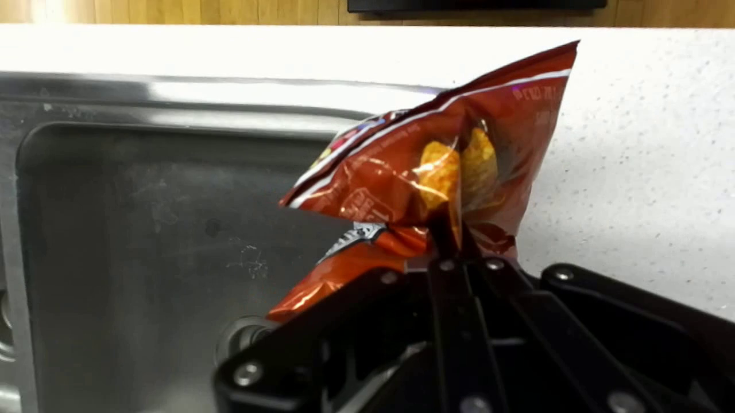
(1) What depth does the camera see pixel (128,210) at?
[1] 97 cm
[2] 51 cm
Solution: 2
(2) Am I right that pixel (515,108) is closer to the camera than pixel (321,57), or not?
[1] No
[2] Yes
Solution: 2
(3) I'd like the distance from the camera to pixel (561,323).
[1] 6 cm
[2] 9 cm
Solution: 2
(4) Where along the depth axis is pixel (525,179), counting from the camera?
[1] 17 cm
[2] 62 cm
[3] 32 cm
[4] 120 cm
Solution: 1
